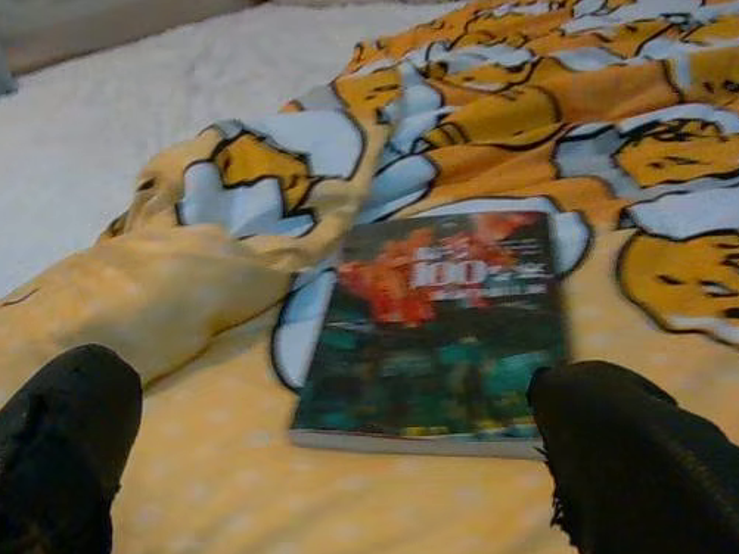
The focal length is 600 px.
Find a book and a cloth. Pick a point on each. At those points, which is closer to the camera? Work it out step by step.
Book: pixel (444, 316), depth ≈ 34.8 cm
Cloth: pixel (592, 102), depth ≈ 56.3 cm
Compare the depths: 34.8 < 56.3
Closer: book
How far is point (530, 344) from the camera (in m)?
0.314
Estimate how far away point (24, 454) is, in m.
0.068
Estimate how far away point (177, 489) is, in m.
0.303
